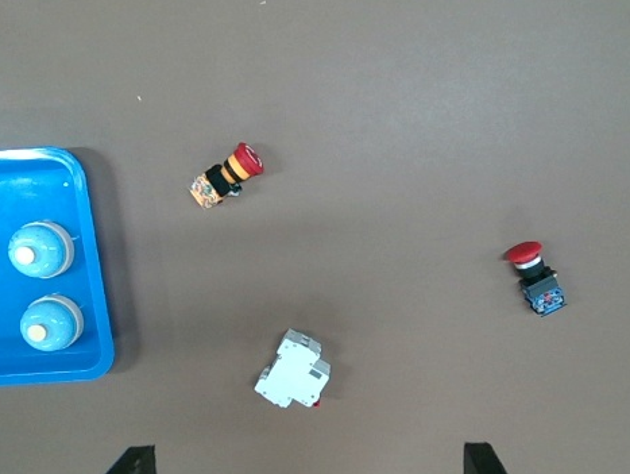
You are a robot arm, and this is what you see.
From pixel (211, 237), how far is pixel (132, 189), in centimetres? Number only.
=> 10.1
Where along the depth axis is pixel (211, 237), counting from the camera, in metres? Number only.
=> 0.602
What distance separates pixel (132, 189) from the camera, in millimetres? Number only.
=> 601
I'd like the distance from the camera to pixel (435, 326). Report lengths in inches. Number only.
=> 23.5
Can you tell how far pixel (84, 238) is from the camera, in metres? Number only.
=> 0.581
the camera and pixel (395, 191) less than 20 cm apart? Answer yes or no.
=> no
